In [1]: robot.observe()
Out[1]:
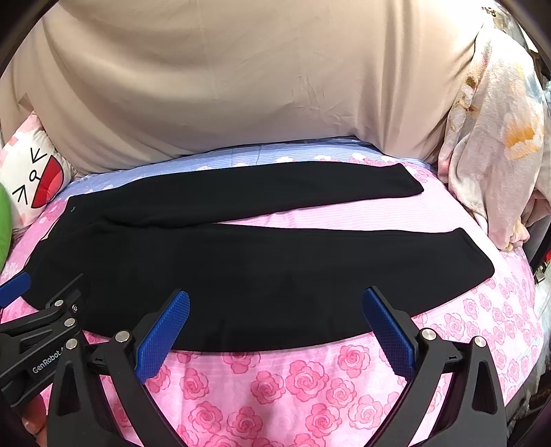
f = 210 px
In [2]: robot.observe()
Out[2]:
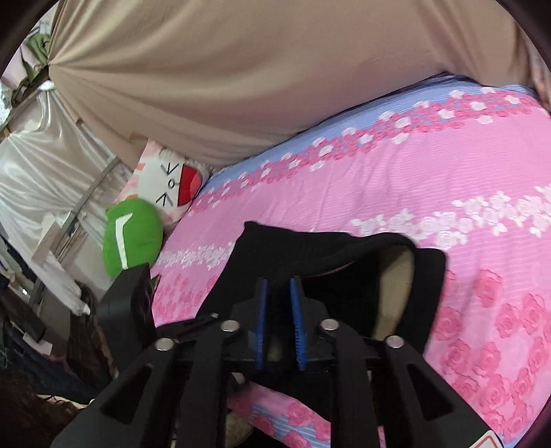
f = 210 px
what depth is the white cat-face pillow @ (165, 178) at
816 mm.

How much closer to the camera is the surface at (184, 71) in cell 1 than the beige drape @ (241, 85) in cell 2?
124 mm.

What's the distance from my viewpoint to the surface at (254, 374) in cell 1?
164 mm.

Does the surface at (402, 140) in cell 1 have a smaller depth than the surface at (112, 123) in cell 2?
Yep.

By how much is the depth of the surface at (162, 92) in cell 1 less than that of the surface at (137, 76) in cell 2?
87 mm.

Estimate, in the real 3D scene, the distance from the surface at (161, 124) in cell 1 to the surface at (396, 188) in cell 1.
549 mm.

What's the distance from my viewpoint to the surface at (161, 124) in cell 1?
403 mm.

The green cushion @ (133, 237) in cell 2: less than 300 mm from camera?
Nope.

